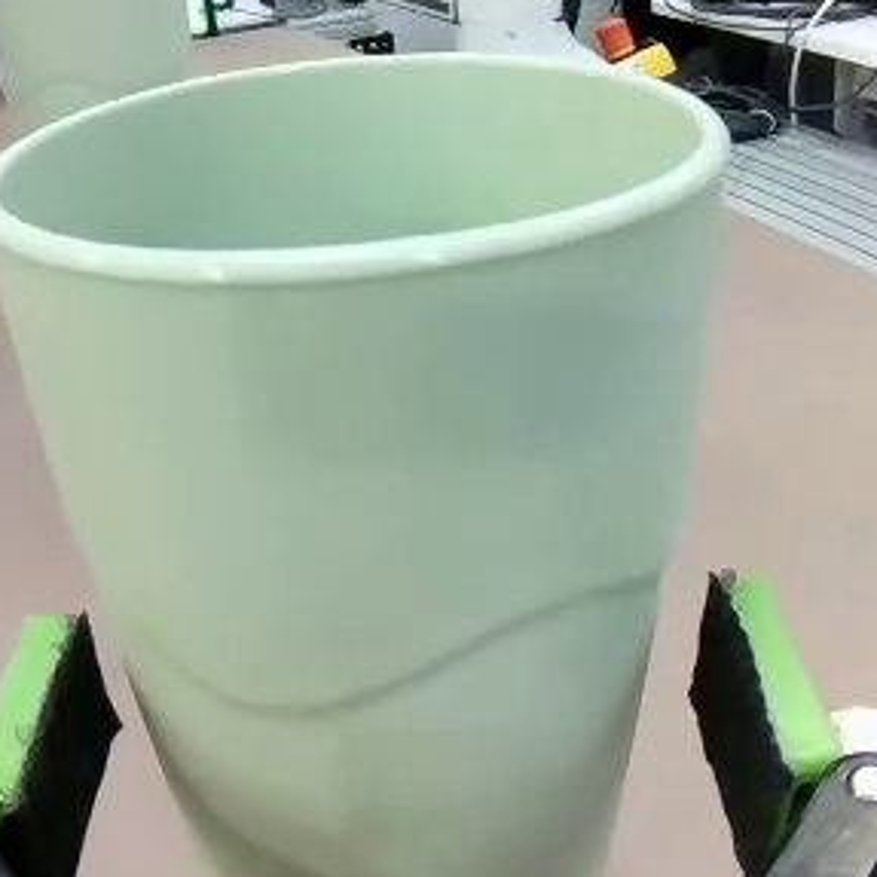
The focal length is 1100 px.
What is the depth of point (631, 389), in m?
0.102
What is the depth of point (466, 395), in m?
0.094
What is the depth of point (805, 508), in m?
0.311
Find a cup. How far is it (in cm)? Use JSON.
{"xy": [359, 325], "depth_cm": 9.0}
